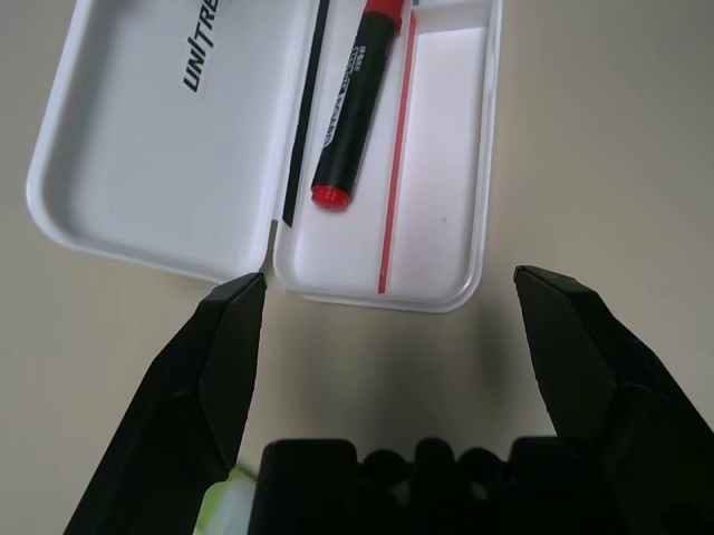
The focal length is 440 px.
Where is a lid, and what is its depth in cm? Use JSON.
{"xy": [160, 167], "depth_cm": 15.6}
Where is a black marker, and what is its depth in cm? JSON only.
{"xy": [336, 175], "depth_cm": 18.1}
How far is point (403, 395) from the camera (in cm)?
16.8
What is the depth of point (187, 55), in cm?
16.4
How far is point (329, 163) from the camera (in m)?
0.183
